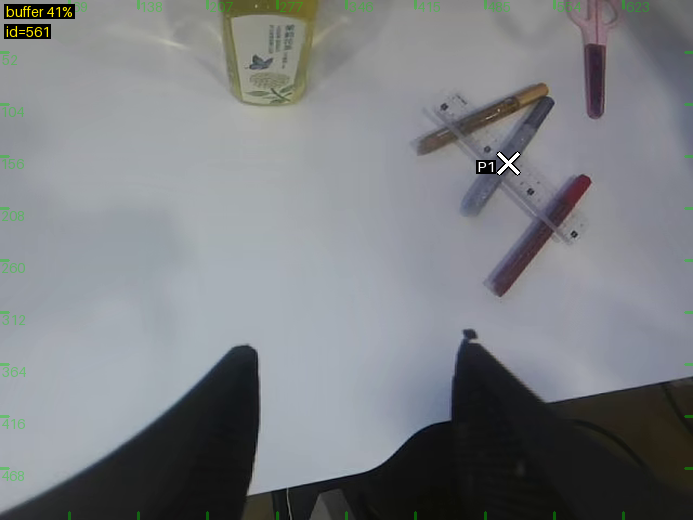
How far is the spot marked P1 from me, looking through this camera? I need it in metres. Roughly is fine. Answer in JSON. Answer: {"result_m": 0.45}
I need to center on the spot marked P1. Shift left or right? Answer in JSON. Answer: {"result": "right"}
